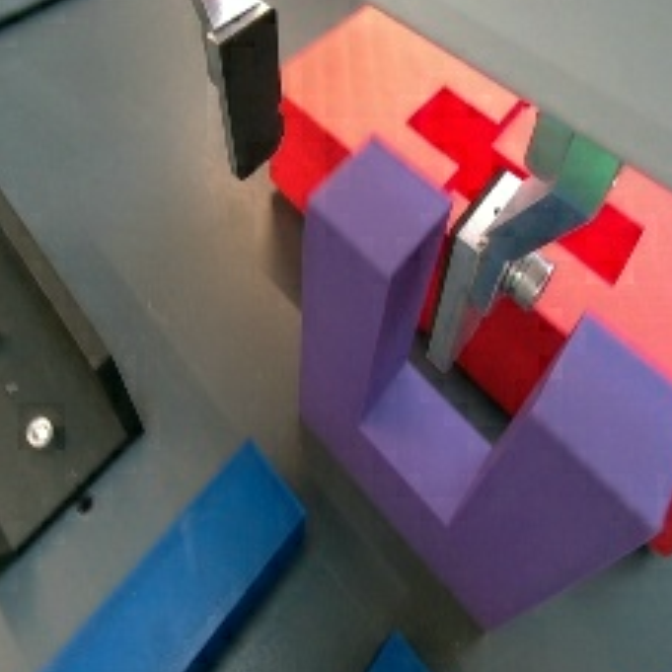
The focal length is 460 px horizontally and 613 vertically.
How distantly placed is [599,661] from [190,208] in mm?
245

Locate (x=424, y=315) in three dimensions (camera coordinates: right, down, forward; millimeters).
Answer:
(42, -7, 223)

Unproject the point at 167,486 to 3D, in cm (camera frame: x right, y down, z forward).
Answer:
(-7.0, 4.7, 18.9)

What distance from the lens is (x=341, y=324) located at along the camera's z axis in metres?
0.145

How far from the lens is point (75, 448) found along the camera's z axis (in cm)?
18.6

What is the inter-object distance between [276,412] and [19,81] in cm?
25.0

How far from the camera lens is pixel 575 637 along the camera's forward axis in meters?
0.179

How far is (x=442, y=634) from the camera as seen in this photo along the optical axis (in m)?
0.175

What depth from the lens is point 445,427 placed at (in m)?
0.174

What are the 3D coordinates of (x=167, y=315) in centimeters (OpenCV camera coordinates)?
(-8.3, -0.8, 22.4)

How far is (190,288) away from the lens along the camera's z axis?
232mm

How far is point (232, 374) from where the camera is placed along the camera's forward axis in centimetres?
21.4

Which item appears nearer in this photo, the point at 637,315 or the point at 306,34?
the point at 637,315

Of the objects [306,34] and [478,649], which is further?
[306,34]

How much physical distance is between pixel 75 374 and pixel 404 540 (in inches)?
6.00

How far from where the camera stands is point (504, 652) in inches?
6.88

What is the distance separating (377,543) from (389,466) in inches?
1.33

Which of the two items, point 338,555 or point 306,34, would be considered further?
point 306,34

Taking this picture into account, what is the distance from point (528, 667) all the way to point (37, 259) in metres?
0.219

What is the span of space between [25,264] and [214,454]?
0.305 feet

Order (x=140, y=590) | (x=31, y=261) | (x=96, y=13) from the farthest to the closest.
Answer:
1. (x=96, y=13)
2. (x=31, y=261)
3. (x=140, y=590)

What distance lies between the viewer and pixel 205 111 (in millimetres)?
292

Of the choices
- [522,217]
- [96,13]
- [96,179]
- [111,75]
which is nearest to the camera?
[522,217]
